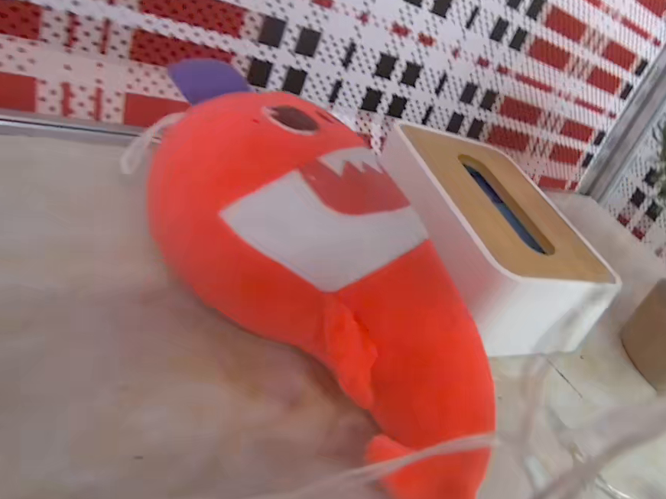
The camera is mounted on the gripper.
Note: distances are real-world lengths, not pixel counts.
line length the spot at pixel [376, 310] to the spot at pixel [65, 448]:
11.3 cm
farther from camera (the spot at pixel [516, 254] vs the spot at pixel [508, 147]):
the spot at pixel [508, 147]
depth of the spot at pixel [550, 183]:
66.9 cm
the spot at pixel [376, 310] camera depth:
22.0 cm
point-to-point distance the spot at pixel [516, 254]–the spot at pixel [116, 31]:
29.9 cm
